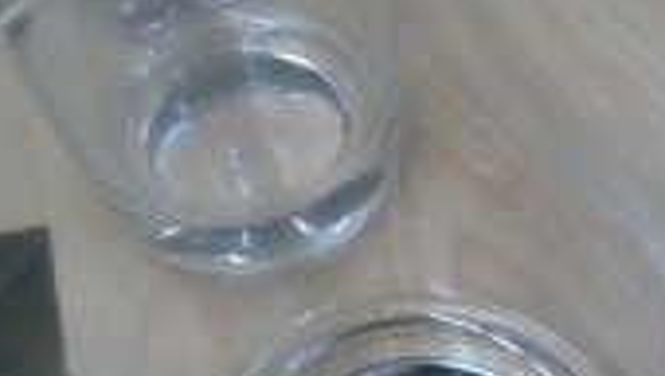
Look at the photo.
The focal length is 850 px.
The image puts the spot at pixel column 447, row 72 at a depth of 18.3 cm.
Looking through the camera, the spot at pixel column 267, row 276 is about 14.4 cm away.
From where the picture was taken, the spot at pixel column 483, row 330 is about 14.0 cm away.
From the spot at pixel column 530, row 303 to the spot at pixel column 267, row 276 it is 4.3 cm.
